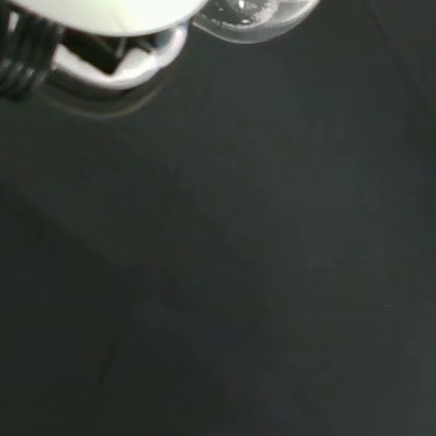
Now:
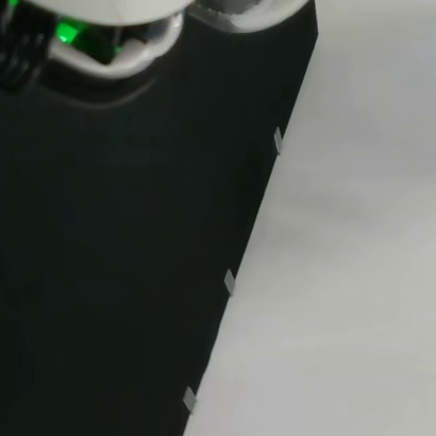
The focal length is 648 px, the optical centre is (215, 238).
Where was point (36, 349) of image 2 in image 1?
[265, 401]
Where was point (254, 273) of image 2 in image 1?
out of view
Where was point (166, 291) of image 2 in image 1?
[391, 321]
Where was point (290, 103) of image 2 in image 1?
out of view
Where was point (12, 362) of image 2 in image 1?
[243, 417]
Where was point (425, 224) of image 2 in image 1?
out of view
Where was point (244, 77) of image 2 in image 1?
[420, 79]
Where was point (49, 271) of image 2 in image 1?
[258, 319]
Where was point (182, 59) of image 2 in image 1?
[346, 77]
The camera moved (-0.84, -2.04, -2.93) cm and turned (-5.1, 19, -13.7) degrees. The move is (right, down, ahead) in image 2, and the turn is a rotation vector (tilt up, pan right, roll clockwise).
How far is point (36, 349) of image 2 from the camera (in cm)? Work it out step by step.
Same point in image 1: (265, 401)
Lens distortion: small
Corrected for the turn = (265, 401) rotated by (5.1, -19, 13.7) degrees = (15, 327)
Shift in y = 327 - 349 = -22 px
Pixels from centre = 327 - 238 = 89 px
Depth = (focal length × move down - pixels from centre × move ahead) / shift = (648 × (-2.04) - 89 × (-2.93)) / (-22) = (-1321.92 - (-260.77)) / (-22) = -1061.15 / (-22) = 48.2 cm
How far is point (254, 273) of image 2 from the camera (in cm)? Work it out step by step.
Same point in image 1: out of view, so can't triangulate
Estimated depth ≈ 88.2 cm
